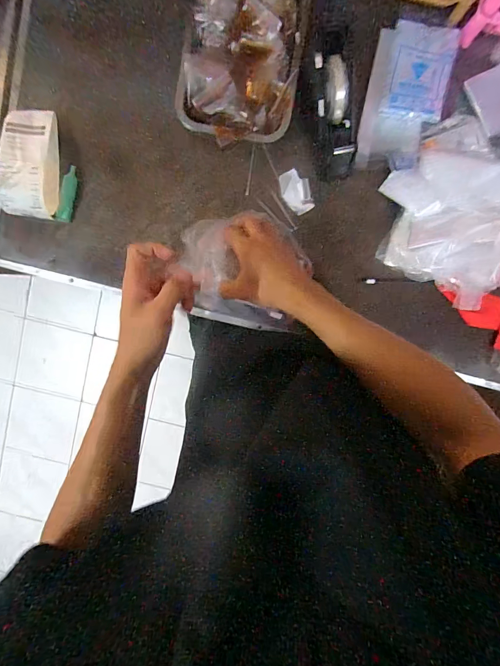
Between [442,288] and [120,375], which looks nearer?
[120,375]

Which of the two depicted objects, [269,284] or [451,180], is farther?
[451,180]

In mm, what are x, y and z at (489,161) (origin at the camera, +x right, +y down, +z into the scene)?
(413, -296, 599)

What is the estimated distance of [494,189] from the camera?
1.956 feet

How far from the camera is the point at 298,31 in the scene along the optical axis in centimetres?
58.0

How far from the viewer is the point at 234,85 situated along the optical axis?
0.593 m

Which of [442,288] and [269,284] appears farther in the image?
[442,288]

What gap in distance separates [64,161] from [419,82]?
2.081 ft

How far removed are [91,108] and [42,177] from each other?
0.490 feet

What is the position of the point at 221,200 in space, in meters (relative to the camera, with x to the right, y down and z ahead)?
(-0.051, -0.242, 0.652)

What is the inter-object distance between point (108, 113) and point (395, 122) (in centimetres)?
50.3

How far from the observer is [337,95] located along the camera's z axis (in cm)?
53.5

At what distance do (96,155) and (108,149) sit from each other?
2.4cm

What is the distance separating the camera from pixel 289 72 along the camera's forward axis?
1.913ft

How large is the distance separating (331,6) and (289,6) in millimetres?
74

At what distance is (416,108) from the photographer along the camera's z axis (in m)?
0.597

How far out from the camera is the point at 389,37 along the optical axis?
1.929ft

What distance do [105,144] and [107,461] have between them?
0.557 meters

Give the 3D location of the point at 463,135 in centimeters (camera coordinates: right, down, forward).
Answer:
(36.5, -33.6, 59.5)

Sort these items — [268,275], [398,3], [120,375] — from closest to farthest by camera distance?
[120,375] → [268,275] → [398,3]

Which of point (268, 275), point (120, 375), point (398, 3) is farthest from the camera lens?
point (398, 3)

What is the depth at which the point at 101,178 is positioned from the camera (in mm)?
660

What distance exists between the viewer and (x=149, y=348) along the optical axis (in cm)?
39.6
